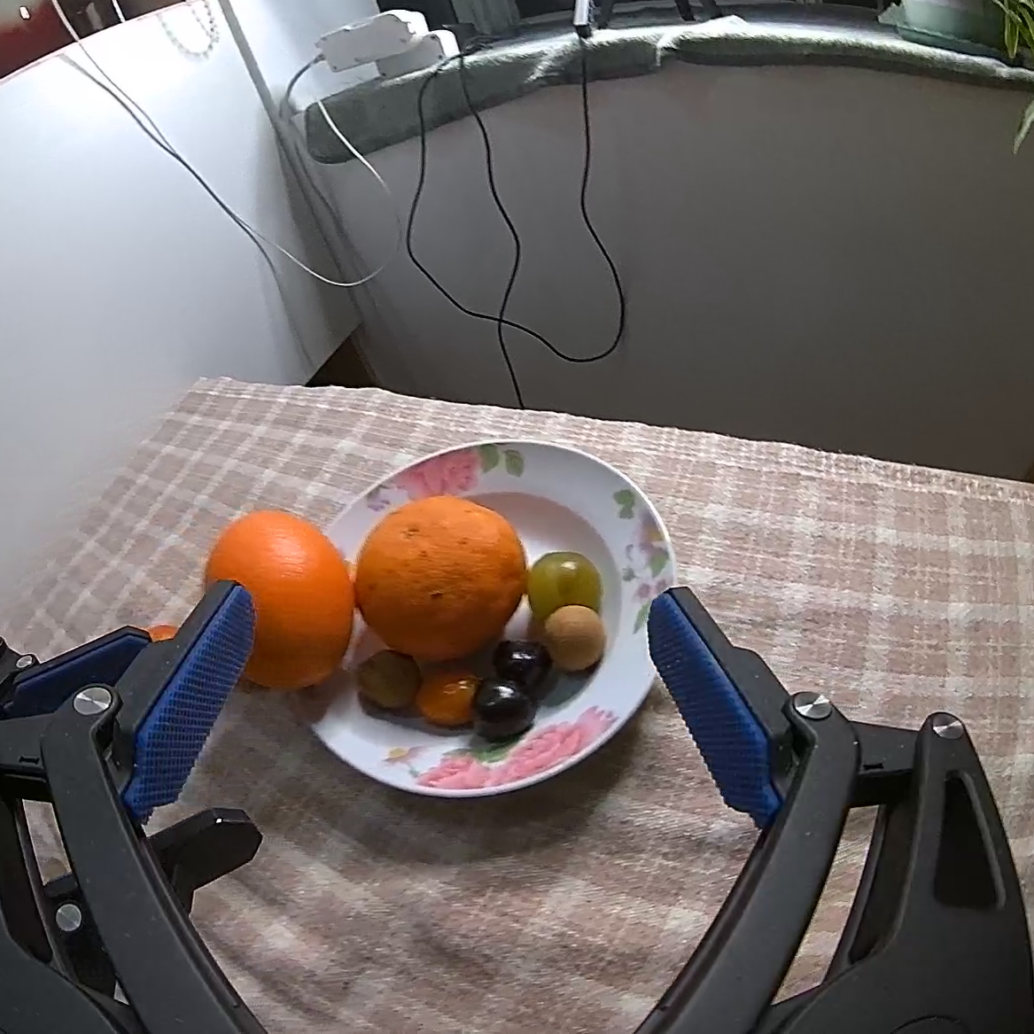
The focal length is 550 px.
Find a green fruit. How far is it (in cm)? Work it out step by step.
Position in the image: (559, 579)
Edges: (527, 590), (600, 577)
Apparent size = √((600 - 527)² + (590 - 577)²) = 74 px
Physical size ≈ 3.1 cm
Depth = focal length · physical size / apparent size = 550 · 3.1 / 74 = 23.0 cm
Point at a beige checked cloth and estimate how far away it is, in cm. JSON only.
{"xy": [904, 592], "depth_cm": 18.2}
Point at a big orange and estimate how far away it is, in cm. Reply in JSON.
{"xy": [293, 576], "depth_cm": 19.4}
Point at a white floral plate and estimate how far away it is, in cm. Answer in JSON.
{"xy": [564, 500], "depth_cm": 26.2}
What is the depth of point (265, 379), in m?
0.654
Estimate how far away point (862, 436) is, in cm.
50.9
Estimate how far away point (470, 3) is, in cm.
92.8
